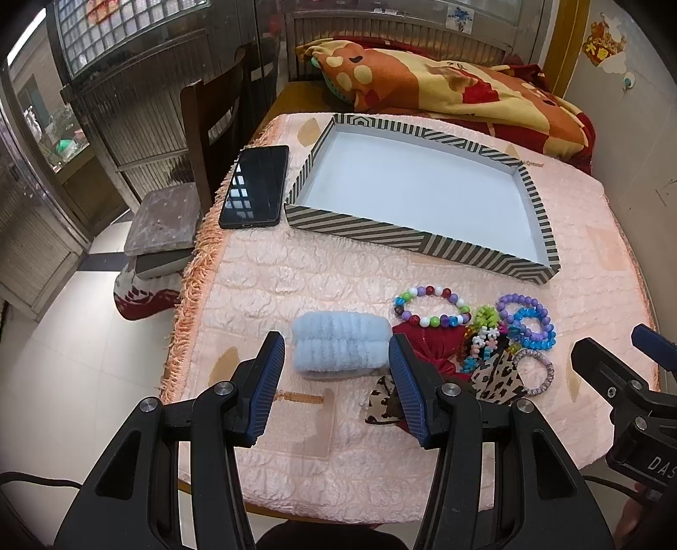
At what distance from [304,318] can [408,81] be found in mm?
405

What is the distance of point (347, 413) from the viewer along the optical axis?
194 mm

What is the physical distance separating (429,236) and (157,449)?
25.5 centimetres

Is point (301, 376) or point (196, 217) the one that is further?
point (196, 217)

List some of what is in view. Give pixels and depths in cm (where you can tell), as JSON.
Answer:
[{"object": "multicoloured bead bracelet", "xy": [433, 306]}, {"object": "black phone", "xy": [256, 186], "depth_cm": 31.2}, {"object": "dark wooden chair", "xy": [215, 127]}, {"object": "light blue fluffy band", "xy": [341, 344]}, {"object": "striped tray", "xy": [360, 223], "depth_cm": 25.4}, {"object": "red scrunchie", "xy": [428, 344], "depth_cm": 21.3}]

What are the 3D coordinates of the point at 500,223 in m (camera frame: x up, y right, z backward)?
(0.070, 0.219, -0.302)

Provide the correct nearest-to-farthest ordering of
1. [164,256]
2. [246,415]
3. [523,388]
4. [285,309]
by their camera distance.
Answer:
[246,415], [523,388], [285,309], [164,256]

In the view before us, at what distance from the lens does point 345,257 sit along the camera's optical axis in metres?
0.271

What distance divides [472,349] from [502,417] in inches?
6.20

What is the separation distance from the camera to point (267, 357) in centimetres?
9.8

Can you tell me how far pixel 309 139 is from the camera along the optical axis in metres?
0.377

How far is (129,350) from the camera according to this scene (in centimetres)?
94.0

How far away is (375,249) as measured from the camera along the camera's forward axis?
10.85 inches

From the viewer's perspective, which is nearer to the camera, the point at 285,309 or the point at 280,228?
the point at 285,309

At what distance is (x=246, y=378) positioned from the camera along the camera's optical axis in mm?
84

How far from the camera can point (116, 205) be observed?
1323 millimetres

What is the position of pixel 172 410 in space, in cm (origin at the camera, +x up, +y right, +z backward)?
(-4.6, -5.6, -6.7)

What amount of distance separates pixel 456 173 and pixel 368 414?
0.347 meters
